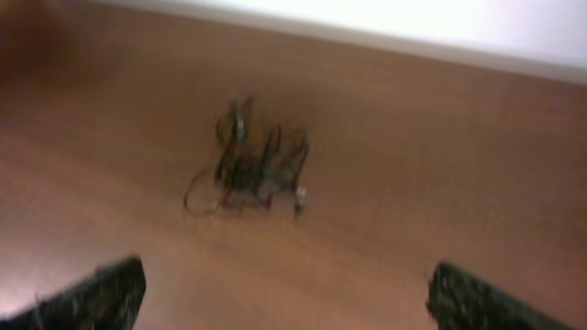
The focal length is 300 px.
Is the point at (561,264) or is the point at (20,199) the farther one from the camera?
Answer:
The point at (20,199)
The point at (116,229) — depth?
Answer:
Roughly 45.5 cm
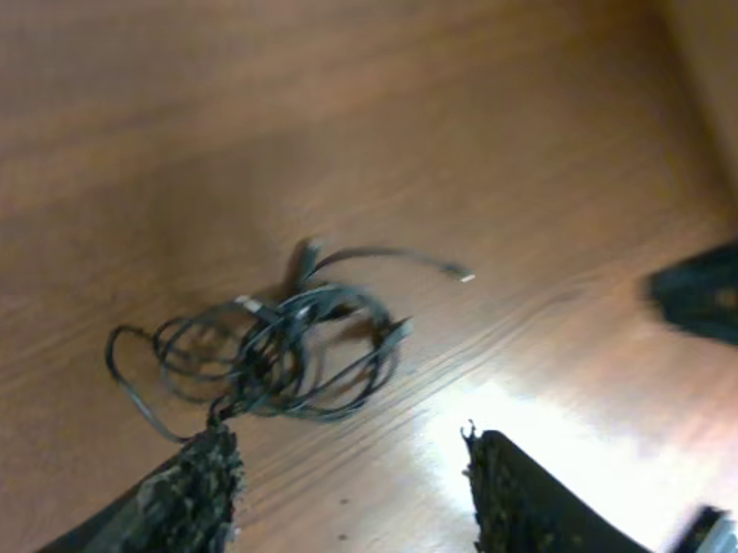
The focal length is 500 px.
Is the point at (65,512) or is the point at (557,395) the farther one from the camera?
Answer:
The point at (557,395)
The point at (279,327) — depth?
Answer:
Roughly 38.6 cm
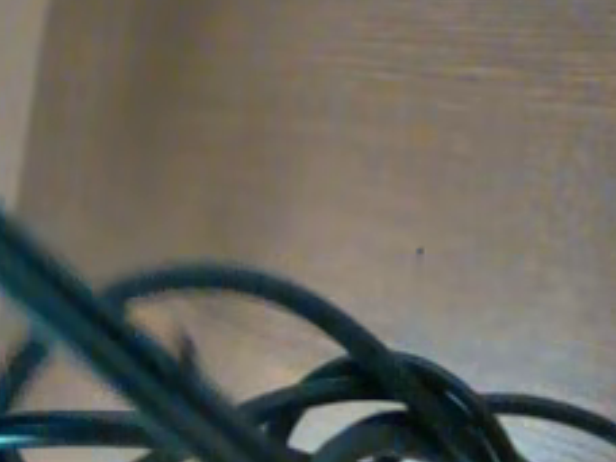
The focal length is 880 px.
Is the point at (320,49) or is the point at (547,44) the farther one from the camera?
Answer:
The point at (320,49)
The point at (439,276) — depth?
Answer:
Roughly 46.6 cm
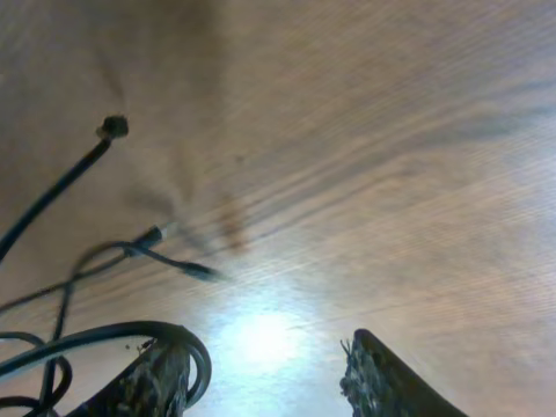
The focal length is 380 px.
Is the point at (51,233) or is the point at (410,44) the farther one from the camera?
Answer:
The point at (51,233)
The point at (341,195) — depth?
Answer:
Roughly 19.5 cm
